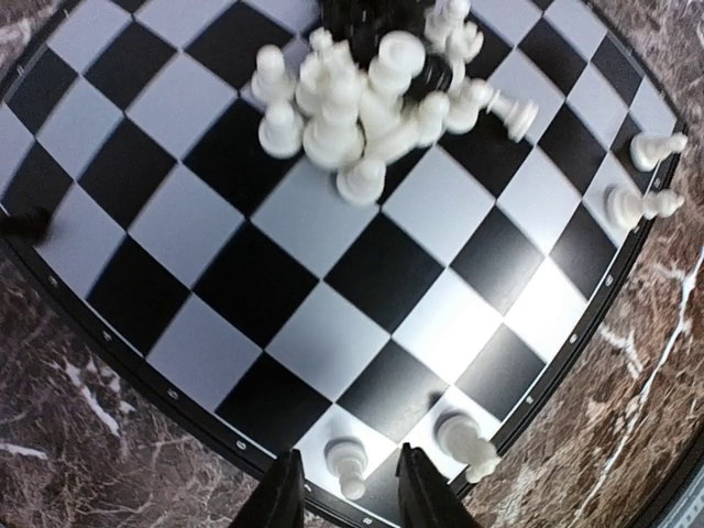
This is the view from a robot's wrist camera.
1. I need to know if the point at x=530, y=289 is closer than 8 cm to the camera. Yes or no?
No.
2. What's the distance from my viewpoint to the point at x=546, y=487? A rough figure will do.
16 cm.
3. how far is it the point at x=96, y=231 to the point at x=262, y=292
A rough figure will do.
7 cm.
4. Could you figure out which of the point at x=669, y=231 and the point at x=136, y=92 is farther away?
The point at x=669, y=231.
